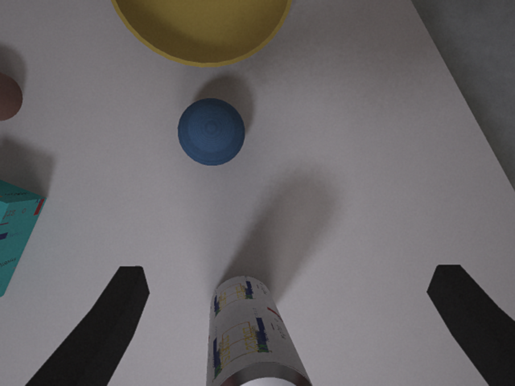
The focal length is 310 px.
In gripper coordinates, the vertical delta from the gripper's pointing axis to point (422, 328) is 7 in down.
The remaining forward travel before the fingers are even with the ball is 5 in.
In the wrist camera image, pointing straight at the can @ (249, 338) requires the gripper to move down.
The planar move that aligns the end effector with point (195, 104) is 2 in left and 1 in up.
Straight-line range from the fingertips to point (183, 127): 6 in.
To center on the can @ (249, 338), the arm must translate left.
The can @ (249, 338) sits 6 in from the camera.
